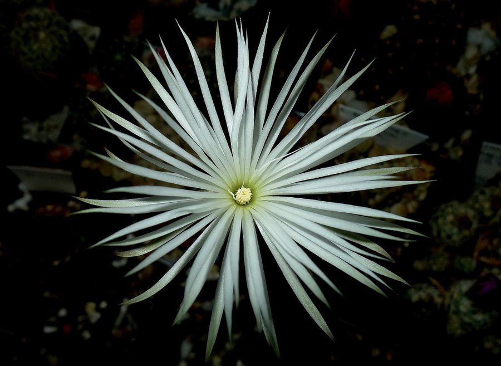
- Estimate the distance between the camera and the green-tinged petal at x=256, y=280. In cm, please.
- About 6.9 centimetres
